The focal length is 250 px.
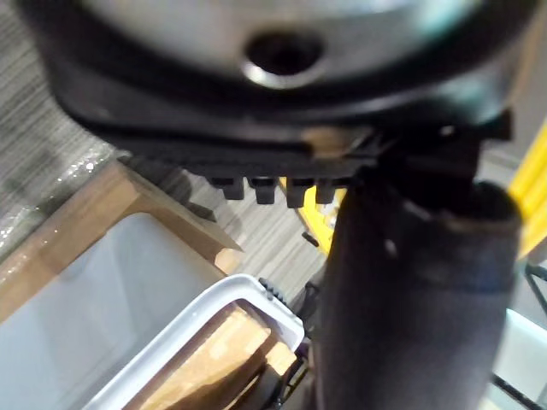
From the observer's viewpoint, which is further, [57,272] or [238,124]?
[57,272]

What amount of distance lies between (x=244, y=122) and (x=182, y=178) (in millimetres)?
826

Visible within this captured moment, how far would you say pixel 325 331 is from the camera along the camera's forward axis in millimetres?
70

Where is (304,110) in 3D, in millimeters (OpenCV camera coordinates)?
(3, -19, 46)

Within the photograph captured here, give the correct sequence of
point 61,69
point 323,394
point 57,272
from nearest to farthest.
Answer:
point 61,69, point 323,394, point 57,272

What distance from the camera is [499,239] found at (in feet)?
0.152

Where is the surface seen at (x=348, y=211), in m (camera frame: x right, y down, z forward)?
(0.015, -0.002, 0.063)

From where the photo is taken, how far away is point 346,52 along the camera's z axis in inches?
1.64

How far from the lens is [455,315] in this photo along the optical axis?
0.050m

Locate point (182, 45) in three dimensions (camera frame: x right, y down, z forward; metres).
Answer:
(-0.016, -0.027, 0.040)

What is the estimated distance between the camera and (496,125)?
0.054m

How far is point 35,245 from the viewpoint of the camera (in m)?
0.540

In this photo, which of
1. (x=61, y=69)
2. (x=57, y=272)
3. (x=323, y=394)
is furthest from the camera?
(x=57, y=272)

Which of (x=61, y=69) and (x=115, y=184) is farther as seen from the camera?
(x=115, y=184)

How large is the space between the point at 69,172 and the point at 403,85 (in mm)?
789

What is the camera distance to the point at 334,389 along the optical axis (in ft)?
0.222

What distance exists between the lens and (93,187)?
1.873 feet

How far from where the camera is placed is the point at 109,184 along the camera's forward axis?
55.8cm

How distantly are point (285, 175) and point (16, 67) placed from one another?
716 millimetres

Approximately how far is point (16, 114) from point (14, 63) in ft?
0.322

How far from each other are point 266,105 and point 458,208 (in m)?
0.039

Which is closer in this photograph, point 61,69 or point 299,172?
point 61,69

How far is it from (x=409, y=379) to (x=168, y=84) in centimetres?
7.5
